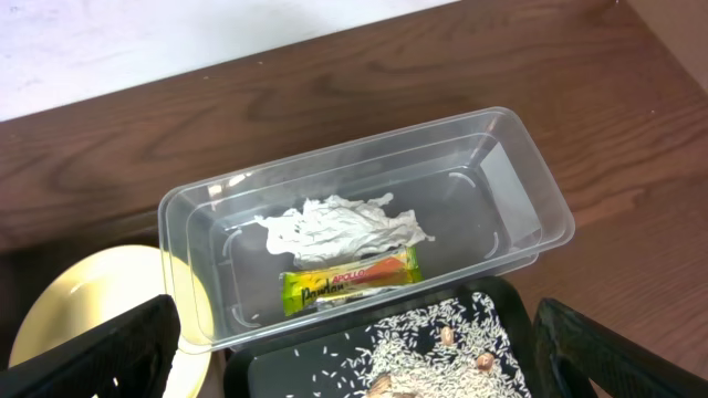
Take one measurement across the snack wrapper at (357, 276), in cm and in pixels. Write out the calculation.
Physical span ≈ 13.4 cm
Edges: (282, 294), (417, 263)
Span in pixels = √((417 − 282)² + (294 − 263)²) = 139 px
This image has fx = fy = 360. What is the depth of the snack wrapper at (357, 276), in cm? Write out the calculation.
Depth = focal length × physical span ÷ span in pixels = 360 × 13.4 ÷ 139 = 34.7 cm
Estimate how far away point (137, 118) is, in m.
0.442
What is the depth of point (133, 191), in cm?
40.5
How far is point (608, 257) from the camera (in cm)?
38.6
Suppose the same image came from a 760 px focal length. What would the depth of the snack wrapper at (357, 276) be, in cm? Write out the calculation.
Depth = focal length × physical span ÷ span in pixels = 760 × 13.4 ÷ 139 = 73.3 cm
